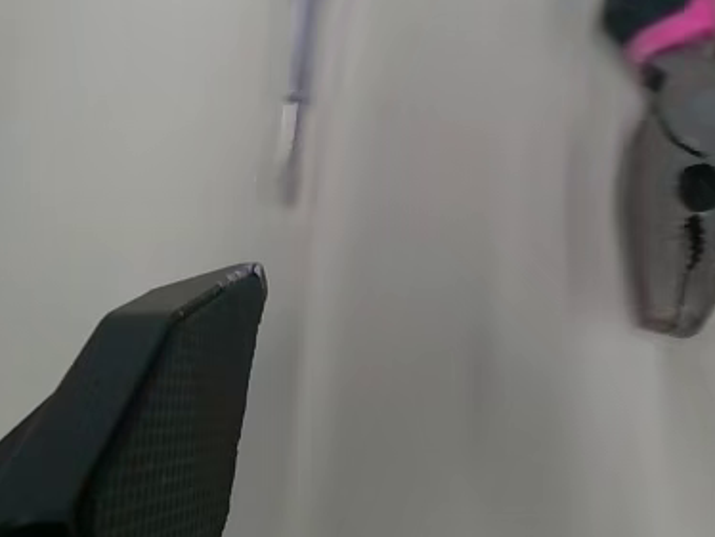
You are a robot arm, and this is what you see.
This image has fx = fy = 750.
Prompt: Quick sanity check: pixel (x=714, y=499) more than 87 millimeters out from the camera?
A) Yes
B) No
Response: A) Yes

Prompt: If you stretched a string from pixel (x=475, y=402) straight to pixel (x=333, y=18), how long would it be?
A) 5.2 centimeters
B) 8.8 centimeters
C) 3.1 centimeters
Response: B) 8.8 centimeters

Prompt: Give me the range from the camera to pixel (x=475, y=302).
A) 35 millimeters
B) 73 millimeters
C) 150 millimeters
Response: C) 150 millimeters

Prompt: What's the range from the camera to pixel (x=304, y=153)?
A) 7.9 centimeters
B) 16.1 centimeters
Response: B) 16.1 centimeters

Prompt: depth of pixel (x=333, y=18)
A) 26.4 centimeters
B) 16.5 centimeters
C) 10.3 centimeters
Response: B) 16.5 centimeters

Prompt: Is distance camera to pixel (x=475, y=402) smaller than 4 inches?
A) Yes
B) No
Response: B) No

